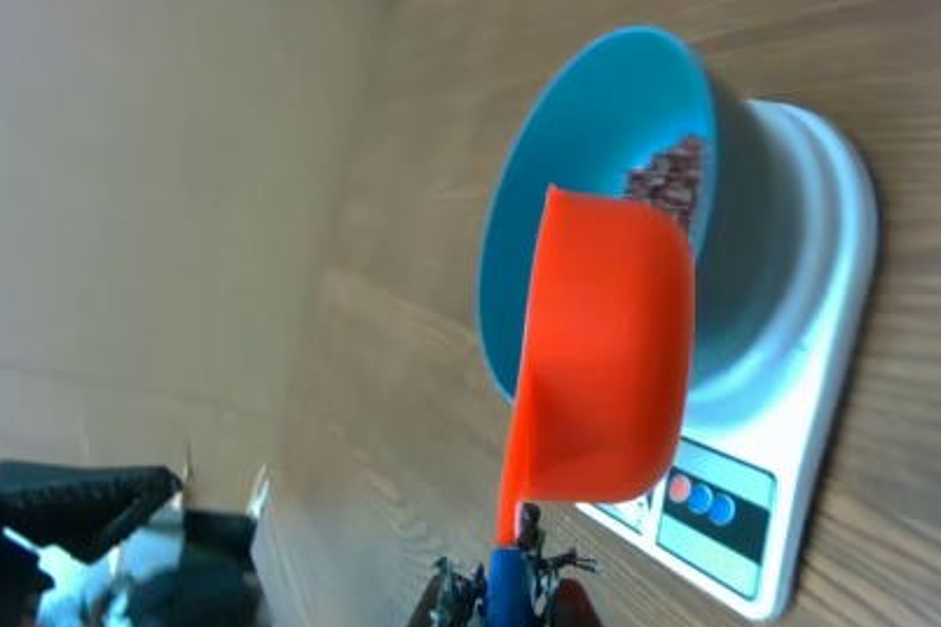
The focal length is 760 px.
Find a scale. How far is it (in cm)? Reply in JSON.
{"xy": [717, 520], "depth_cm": 33.4}
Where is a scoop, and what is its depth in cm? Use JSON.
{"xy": [602, 368], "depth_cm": 12.7}
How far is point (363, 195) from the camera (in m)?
0.963
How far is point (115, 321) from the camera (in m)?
0.953
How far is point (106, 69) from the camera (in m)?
0.880
